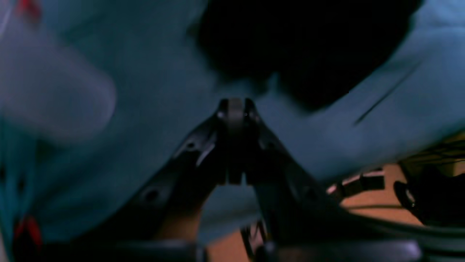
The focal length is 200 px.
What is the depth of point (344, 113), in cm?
26.1
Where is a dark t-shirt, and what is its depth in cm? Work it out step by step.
Position in the image: (308, 47)
Edge pixels: (207, 55), (389, 55)
Size in pixels = 389 - 207 = 182 px
Actual size ≈ 26.7 cm
Depth = focal length * actual size / size in pixels = 200 * 26.7 / 182 = 29.3 cm
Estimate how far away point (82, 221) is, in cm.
20.4
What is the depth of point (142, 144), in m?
0.229
